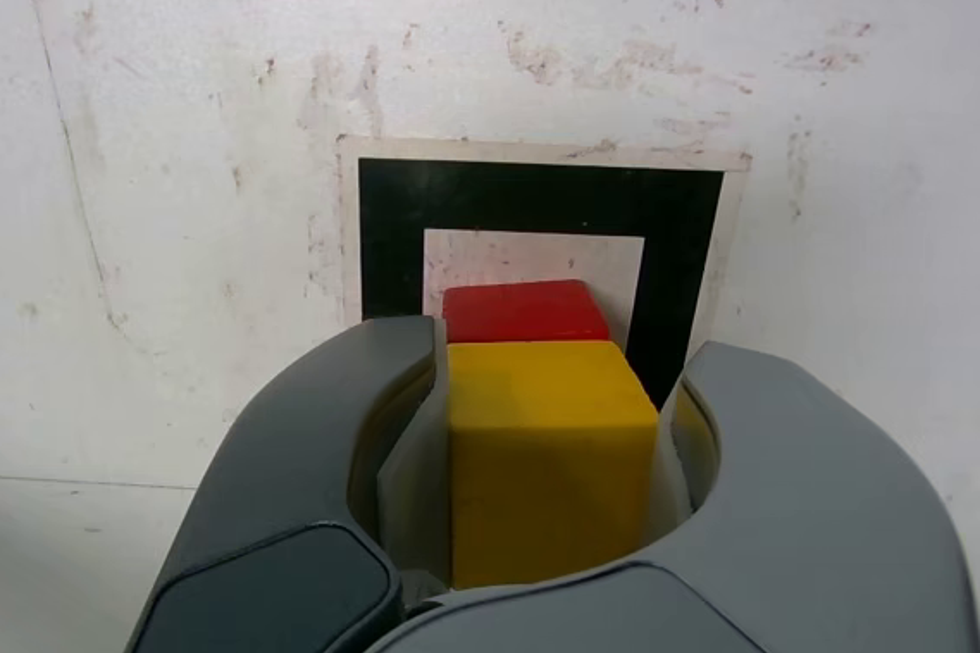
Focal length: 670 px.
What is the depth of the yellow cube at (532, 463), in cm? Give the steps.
Physical size ≈ 3.3 cm
Edges: (452, 465), (650, 461)
Size in pixels = sqrt((650 - 452)^2 + (465 - 461)^2) = 198 px
Depth = focal length * physical size / size in pixels = 670 * 3.3 / 198 = 11.2 cm
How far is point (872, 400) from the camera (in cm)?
19.7
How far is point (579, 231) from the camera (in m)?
0.180
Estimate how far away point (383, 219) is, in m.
0.182
